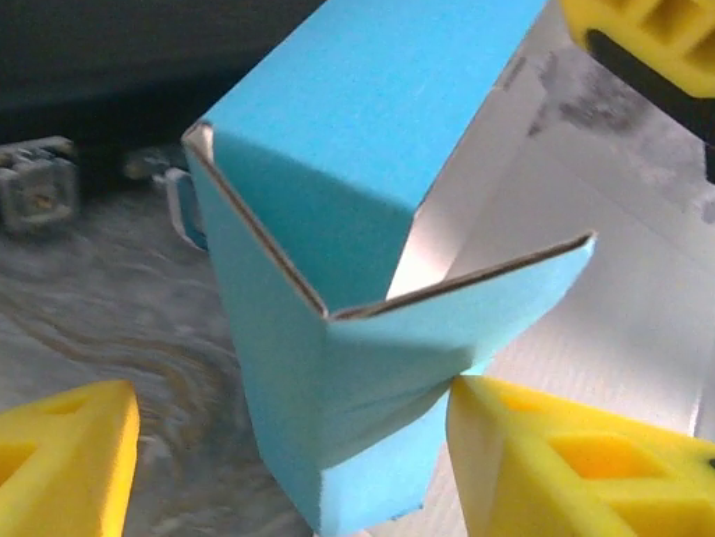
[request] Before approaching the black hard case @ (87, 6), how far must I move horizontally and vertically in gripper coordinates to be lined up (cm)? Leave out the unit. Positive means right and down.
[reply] -7.6, -5.0
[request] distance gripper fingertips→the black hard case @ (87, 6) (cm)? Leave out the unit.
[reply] 17.2
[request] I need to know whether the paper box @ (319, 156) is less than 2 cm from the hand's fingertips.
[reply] no
